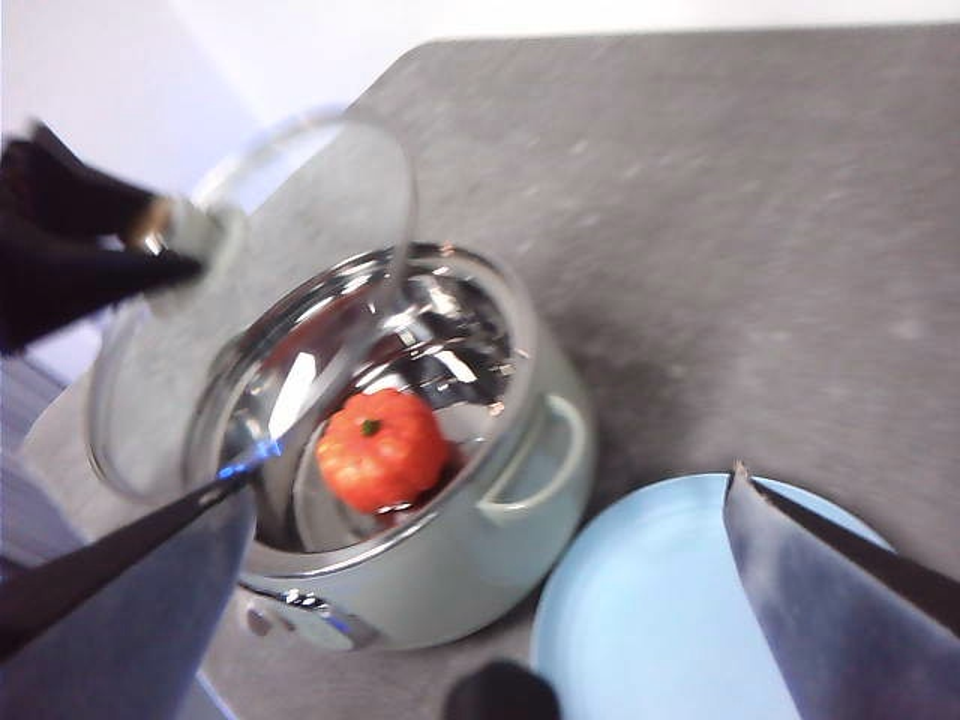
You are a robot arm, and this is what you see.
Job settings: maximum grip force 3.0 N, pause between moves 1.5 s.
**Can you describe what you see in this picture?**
A small orange-red pumpkin sits inside a shiny-lined pale green pot on a grey table, with a dark gripper holding a clear lid over the pot and a light blue plate nearby.

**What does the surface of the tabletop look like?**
Mottled grey, a bit like stone

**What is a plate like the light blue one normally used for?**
It is normally used for serving or holding food.

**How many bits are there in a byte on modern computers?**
Eight bits

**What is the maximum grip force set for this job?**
3.0 N

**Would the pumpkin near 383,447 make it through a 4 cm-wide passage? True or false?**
false

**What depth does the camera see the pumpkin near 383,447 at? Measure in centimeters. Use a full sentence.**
The pumpkin near 383,447 sits 40.0 cm from the camera.

